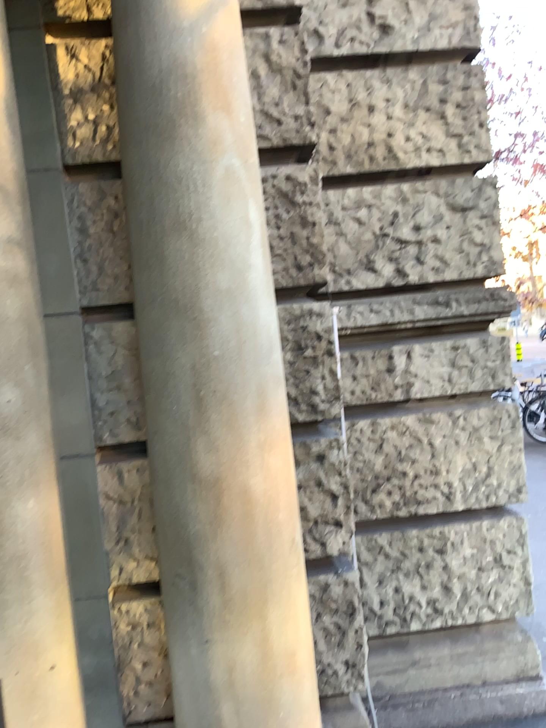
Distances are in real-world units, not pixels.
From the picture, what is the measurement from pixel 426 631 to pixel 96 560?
1.51m

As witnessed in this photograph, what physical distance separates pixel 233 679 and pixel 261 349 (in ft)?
2.82

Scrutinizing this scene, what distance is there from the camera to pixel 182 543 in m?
1.60

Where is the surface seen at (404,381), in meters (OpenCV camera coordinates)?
(0.58, 0.11, 2.69)

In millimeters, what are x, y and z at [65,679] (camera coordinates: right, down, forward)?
(-571, 895, 1683)

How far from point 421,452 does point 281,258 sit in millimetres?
1096

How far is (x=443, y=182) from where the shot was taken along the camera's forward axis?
2.70m

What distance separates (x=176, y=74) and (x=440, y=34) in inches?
64.1

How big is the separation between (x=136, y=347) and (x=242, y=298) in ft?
1.06

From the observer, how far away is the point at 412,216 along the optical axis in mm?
2693

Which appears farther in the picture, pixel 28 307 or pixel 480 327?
pixel 480 327

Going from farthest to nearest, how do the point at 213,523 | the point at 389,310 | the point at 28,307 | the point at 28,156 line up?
the point at 389,310, the point at 28,156, the point at 28,307, the point at 213,523

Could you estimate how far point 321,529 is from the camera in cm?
227

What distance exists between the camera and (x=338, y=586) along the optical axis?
2.29m

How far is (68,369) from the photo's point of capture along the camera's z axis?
2166 mm

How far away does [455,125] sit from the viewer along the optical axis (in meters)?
2.68

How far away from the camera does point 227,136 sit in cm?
162

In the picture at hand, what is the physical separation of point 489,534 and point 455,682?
67 centimetres

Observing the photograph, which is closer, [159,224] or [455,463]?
[159,224]

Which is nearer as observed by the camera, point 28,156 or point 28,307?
point 28,307

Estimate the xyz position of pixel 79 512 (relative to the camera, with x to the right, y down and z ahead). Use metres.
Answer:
(-0.68, 0.56, 2.17)

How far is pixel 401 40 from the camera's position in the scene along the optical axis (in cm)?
268

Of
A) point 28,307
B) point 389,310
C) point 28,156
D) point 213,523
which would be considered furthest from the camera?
point 389,310
